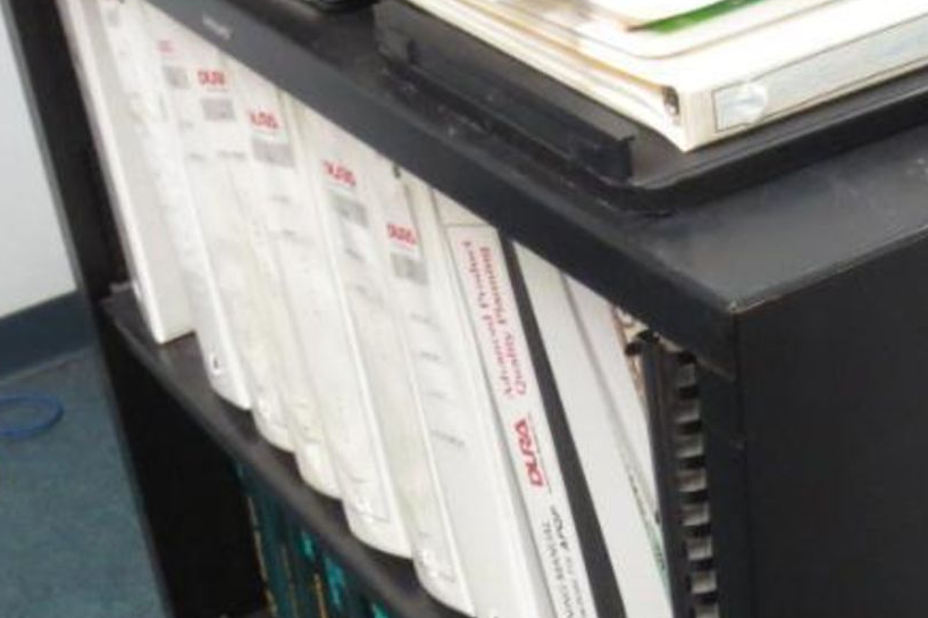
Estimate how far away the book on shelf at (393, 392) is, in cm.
92.9
